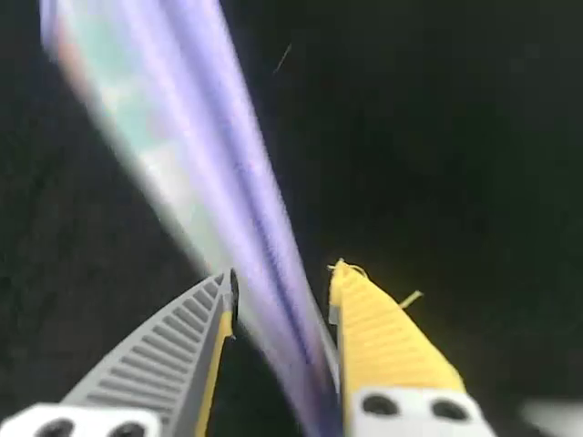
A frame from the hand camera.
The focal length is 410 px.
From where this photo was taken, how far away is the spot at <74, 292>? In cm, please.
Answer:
That's 20.6 cm.
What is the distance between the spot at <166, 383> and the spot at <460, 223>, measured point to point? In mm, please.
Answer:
~195 mm
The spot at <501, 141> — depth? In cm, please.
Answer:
It's 23.1 cm away.
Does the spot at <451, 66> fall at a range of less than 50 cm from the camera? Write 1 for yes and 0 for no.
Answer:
1
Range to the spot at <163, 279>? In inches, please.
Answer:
About 8.4 in.
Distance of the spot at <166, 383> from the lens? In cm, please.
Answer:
It's about 8.5 cm away.
